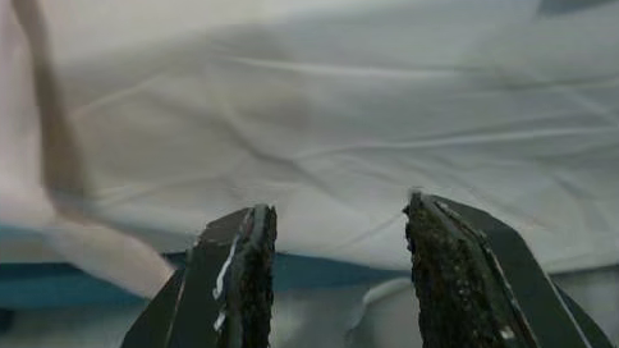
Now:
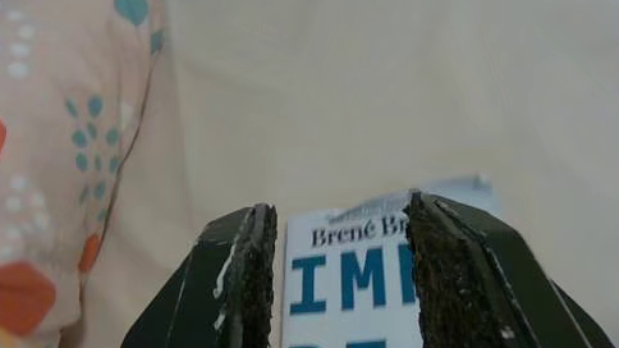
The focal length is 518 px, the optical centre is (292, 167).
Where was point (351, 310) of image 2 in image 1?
out of view
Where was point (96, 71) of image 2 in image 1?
out of view
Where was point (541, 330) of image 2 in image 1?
on the gripper
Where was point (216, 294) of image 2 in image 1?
on the gripper
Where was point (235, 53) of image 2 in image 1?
out of view
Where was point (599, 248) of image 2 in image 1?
out of view
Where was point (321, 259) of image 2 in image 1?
out of view
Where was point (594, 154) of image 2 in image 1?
out of view
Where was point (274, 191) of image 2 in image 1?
out of view
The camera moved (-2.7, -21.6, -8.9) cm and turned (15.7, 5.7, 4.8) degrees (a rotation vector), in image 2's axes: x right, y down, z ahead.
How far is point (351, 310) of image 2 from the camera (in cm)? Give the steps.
Match in image 1: out of view, so can't triangulate
Depth: about 32.0 cm
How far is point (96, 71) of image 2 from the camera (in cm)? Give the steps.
Match in image 1: out of view, so can't triangulate
Depth: about 40.9 cm
